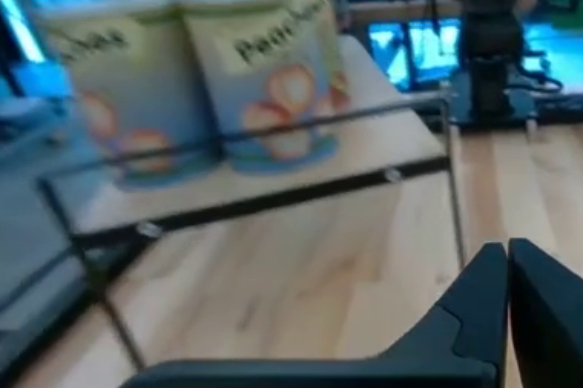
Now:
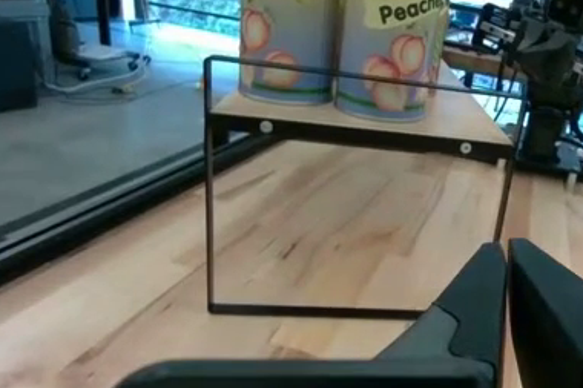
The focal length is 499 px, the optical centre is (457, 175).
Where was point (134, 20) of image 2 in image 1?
[42, 62]
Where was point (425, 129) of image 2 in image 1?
[341, 166]
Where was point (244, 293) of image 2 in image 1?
out of view
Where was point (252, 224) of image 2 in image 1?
[201, 296]
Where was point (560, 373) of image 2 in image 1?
on the gripper
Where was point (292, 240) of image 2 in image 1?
[248, 302]
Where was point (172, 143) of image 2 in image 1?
hidden
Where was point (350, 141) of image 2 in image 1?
[258, 210]
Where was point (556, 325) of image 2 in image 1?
on the gripper
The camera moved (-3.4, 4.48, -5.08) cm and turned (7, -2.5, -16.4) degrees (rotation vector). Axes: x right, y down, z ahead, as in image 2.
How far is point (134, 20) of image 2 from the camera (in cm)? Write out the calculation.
Match in image 1: (42, 62)
Lens distortion: too large to triangulate
Estimated depth ≈ 381.7 cm
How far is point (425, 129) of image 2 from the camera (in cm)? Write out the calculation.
Match in image 1: (341, 166)
Lens distortion: small
Without the rotation = (341, 166) rotated by (-7, 2.5, 16.4) degrees = (362, 197)
Disparity in y = 197 − 129 = 68 px
Pixels from centre = 197 − 175 = 22 px
Depth = (focal length × move down − pixels from centre × move ahead) ÷ disparity = (499 × 4.48 − 22 × (-5.08)) ÷ 68 = (2235.52 − (-111.76)) ÷ 68 = 2347.28 ÷ 68 = 34.5 cm
